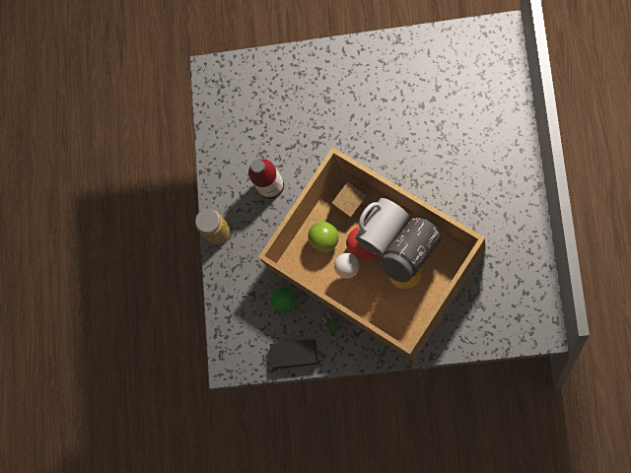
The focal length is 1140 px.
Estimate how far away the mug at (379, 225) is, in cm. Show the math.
Physical span ≈ 9.2 cm
Edge pixels: (362, 213), (395, 236)
Span in pixels = √((395 - 362)² + (236 - 213)²) = 40 px
Depth = focal length × physical span / span in pixels = 1140 × 9.2 / 40 = 262.2 cm
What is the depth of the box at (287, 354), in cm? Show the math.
Physical span ≈ 10.1 cm
Edge pixels: (271, 356), (315, 351)
Span in pixels = √((315 - 271)² + (356 - 351)²) = 44 px
Depth = focal length × physical span / span in pixels = 1140 × 10.1 / 44 = 261.7 cm
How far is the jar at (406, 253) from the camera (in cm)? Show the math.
Physical span ≈ 14.5 cm
Edge pixels: (390, 276), (430, 223)
Span in pixels = √((430 - 390)² + (276 - 223)²) = 66 px
Depth = focal length × physical span / span in pixels = 1140 × 14.5 / 66 = 250.5 cm
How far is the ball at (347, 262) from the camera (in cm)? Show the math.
Physical span ≈ 5.5 cm
Edge pixels: (347, 253), (347, 278)
Span in pixels = 278 - 253 = 25 px
Depth = focal length × physical span / span in pixels = 1140 × 5.5 / 25 = 250.8 cm
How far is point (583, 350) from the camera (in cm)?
313.0
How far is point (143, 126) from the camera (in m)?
3.491
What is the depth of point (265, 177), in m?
2.556
